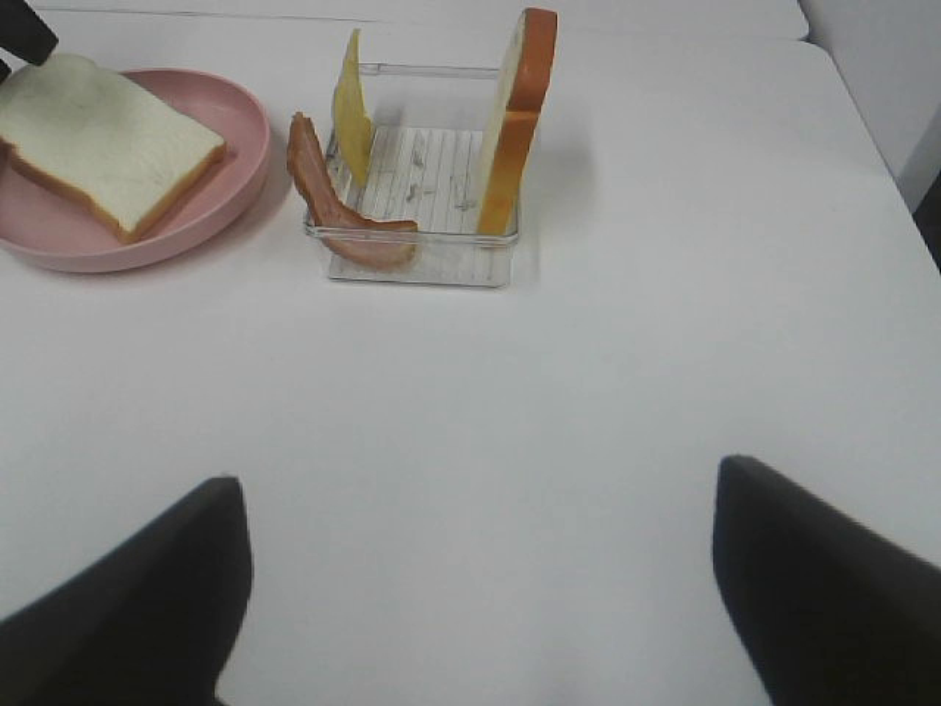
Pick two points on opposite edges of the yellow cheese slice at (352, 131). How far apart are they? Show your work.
True span ≈ 8.6 cm
Endpoints: (343, 60), (360, 185)
Apparent span = √((360 − 343)² + (185 − 60)²) = 126 px
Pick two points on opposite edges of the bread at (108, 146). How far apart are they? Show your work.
True span ≈ 13.8 cm
Endpoints: (9, 79), (179, 194)
Apparent span = √((179 − 9)² + (194 − 79)²) = 205 px
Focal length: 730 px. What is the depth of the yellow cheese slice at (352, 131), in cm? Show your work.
Distance = focal length × true span ÷ apparent span = 730 × 8.6 ÷ 126 = 49.8 cm
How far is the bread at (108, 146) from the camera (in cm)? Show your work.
Distance = focal length × true span ÷ apparent span = 730 × 13.8 ÷ 205 = 49.1 cm
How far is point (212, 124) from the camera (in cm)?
57.7
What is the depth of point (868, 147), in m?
0.579
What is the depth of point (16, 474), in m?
0.391
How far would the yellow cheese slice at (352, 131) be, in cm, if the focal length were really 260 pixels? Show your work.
Distance = focal length × true span ÷ apparent span = 260 × 8.6 ÷ 126 = 17.7 cm
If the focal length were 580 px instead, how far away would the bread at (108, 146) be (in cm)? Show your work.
Distance = focal length × true span ÷ apparent span = 580 × 13.8 ÷ 205 = 39.0 cm
